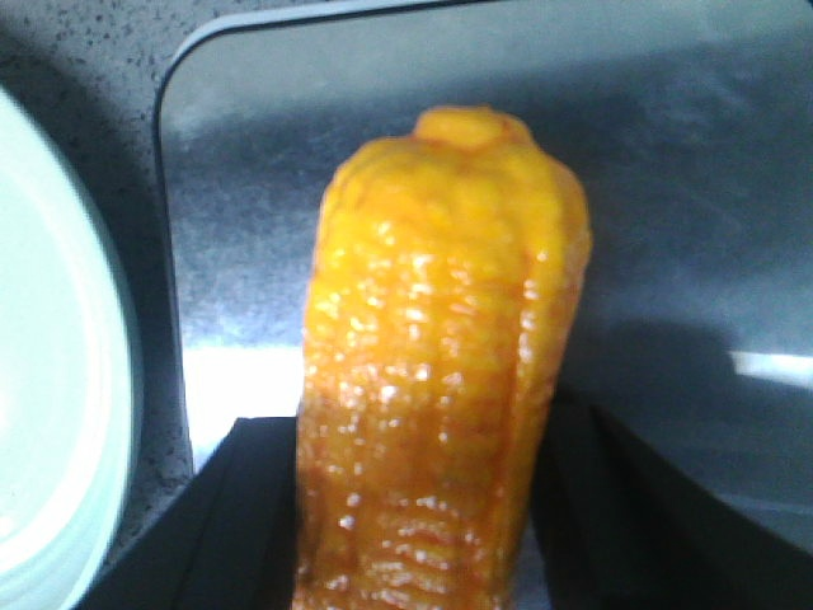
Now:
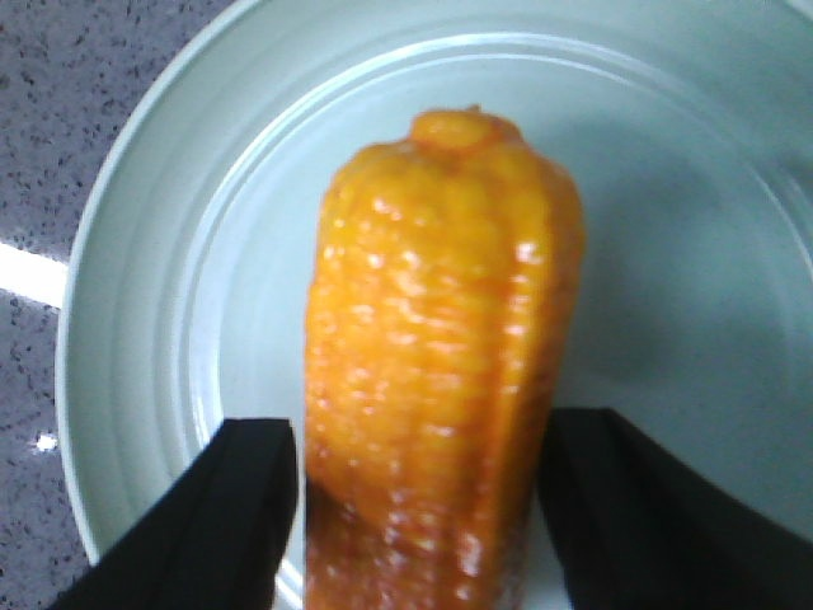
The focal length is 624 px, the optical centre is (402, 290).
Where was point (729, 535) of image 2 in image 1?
on the gripper
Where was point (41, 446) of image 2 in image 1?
out of view
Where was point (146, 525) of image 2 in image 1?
on the gripper
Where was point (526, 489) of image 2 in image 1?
on the gripper
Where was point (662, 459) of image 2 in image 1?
on the gripper
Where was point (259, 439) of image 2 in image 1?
on the gripper
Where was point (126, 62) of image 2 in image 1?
out of view
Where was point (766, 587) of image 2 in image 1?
on the gripper
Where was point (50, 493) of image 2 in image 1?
out of view
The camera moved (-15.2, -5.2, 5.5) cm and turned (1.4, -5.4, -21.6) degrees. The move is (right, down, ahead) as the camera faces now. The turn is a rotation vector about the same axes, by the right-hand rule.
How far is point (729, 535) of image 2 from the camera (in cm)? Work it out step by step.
Same point in image 1: it moves with the camera, so can't triangulate
Depth by eye ~ 6.8 cm
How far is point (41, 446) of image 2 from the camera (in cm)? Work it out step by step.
Same point in image 1: out of view, so can't triangulate
Depth by eye ~ 19.1 cm
